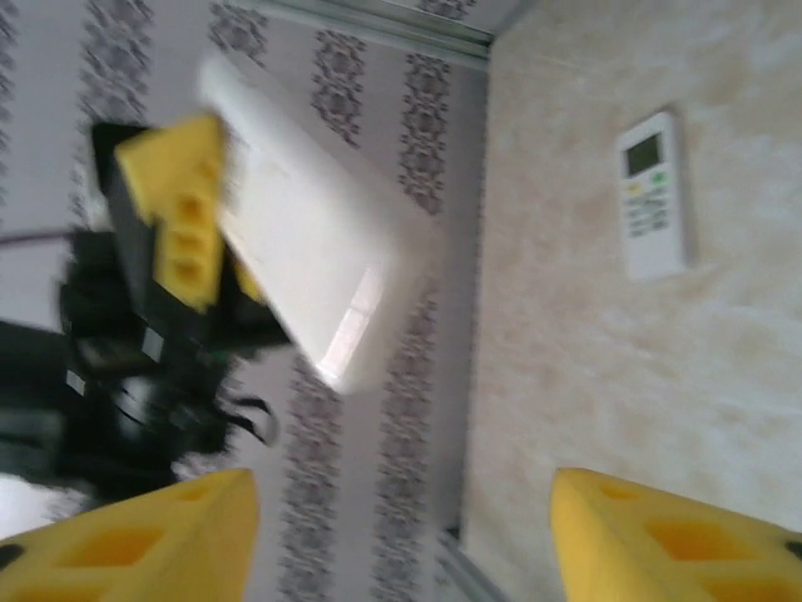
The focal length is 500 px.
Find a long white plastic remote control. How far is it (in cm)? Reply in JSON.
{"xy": [654, 207], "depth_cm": 39.0}
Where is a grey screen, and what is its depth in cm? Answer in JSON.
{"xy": [643, 154], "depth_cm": 40.4}
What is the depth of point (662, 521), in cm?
7.0
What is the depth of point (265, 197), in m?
0.14
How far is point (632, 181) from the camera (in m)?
0.41
